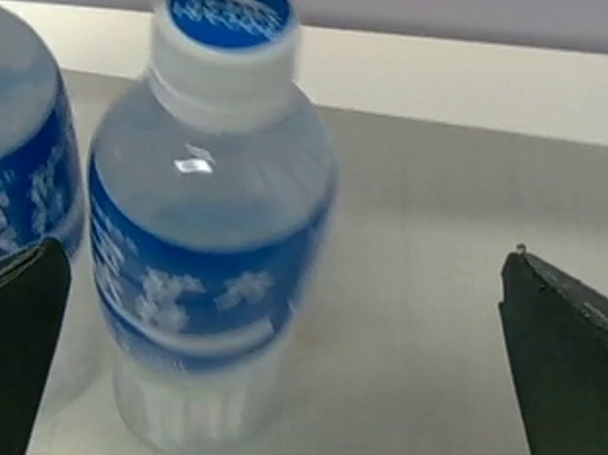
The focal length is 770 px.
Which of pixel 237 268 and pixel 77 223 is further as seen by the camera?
pixel 77 223

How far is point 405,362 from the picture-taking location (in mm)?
343

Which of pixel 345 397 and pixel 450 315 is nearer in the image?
pixel 345 397

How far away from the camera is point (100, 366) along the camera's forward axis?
322 millimetres

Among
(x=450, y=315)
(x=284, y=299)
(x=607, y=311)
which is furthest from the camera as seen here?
(x=450, y=315)

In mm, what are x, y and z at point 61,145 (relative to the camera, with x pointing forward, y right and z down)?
(201, -64, -22)

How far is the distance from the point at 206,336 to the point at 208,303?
0.061ft

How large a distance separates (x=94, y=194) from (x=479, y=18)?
16.64 inches

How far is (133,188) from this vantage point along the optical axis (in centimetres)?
17.3

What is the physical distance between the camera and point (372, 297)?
1.172ft

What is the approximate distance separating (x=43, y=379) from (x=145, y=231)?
43 mm

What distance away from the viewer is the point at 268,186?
17.3 cm

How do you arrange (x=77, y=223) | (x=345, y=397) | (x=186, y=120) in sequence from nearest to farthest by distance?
(x=186, y=120) → (x=77, y=223) → (x=345, y=397)

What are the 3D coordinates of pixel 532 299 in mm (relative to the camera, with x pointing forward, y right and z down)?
(130, 39, 12)

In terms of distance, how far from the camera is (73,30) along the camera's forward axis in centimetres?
50.4

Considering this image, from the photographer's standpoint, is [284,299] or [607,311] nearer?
[607,311]

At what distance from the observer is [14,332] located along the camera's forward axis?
12.7cm

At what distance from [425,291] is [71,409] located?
16.4 centimetres

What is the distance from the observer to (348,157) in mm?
400

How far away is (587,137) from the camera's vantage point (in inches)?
20.75

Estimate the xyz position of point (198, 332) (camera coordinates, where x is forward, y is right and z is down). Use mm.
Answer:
(202, -28, 27)

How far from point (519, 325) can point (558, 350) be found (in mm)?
21
